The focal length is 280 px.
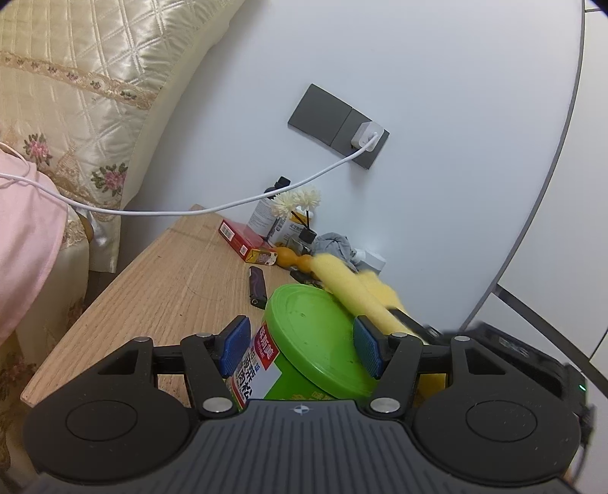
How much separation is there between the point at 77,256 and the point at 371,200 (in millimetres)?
499

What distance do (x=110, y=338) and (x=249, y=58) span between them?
0.476 meters

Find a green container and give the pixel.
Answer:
(315,342)

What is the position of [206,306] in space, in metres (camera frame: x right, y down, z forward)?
(-0.087, 0.047, 0.246)

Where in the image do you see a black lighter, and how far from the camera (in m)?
(258,286), 0.316 m

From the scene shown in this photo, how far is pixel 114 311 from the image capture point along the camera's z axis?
171 millimetres

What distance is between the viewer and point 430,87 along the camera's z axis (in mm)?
460

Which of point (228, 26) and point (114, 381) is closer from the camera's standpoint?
point (114, 381)

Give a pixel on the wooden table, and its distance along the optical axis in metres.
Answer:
(171, 289), 0.236 metres

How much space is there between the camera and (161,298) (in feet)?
0.715

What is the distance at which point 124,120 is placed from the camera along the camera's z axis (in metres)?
0.310

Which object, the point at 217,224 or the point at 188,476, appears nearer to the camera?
the point at 188,476

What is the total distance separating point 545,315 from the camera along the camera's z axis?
468 mm

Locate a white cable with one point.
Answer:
(228, 205)

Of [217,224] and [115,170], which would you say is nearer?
[115,170]

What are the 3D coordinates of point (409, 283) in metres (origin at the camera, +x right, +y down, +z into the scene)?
(0.239, 0.065, 0.609)

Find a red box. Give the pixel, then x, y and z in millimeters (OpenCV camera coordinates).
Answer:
(245, 241), at (-79, -17, 386)

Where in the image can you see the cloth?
[353, 289]

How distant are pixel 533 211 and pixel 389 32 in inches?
22.88

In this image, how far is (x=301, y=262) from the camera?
42.5 centimetres

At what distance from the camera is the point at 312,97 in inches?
17.51

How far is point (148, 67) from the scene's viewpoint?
288mm

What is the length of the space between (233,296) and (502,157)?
2.149ft
